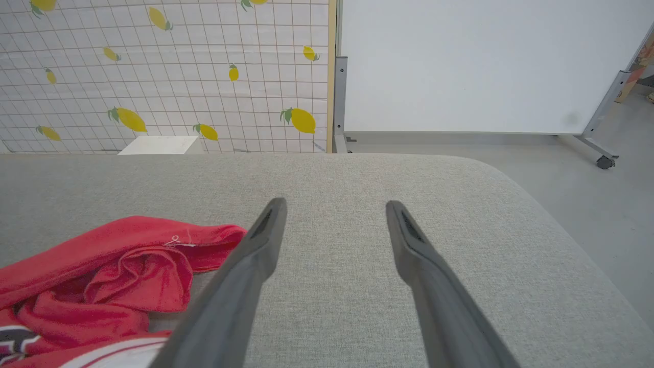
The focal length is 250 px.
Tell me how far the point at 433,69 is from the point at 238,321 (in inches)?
42.83

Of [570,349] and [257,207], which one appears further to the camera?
[257,207]

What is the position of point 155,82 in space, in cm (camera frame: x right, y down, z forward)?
(-53.5, -31.4, 77.2)

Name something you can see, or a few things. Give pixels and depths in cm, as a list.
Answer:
- garment (118,266): 19.5 cm
- lemon-patterned wall (153,76): 76.2 cm

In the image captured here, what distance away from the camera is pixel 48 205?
0.282m

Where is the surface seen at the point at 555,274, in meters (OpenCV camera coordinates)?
(0.228, 0.092, 0.243)

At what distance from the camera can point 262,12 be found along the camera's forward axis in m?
0.669

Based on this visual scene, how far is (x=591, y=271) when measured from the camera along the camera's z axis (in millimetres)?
251

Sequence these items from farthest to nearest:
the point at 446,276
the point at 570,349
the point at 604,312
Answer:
the point at 604,312 > the point at 570,349 > the point at 446,276

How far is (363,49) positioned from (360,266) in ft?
2.897

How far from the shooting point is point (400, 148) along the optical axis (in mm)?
1129

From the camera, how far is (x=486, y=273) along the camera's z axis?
0.232 m

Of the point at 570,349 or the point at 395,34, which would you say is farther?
the point at 395,34

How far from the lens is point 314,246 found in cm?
24.4

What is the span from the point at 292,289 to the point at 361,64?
2.999ft

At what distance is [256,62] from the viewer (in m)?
0.744

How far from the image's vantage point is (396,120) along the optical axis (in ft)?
3.535

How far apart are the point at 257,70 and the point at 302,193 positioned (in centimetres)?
59.8
